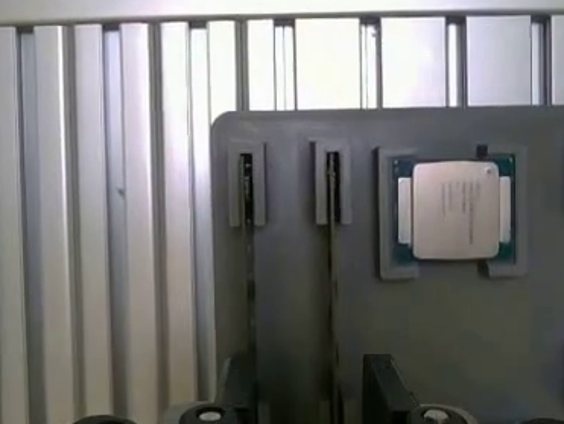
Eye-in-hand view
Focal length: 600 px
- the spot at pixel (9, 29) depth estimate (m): 0.270
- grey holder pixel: (278, 215)
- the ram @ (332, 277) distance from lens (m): 0.269
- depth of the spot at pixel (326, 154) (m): 0.247
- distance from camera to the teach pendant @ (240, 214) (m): can't see any teach pendant
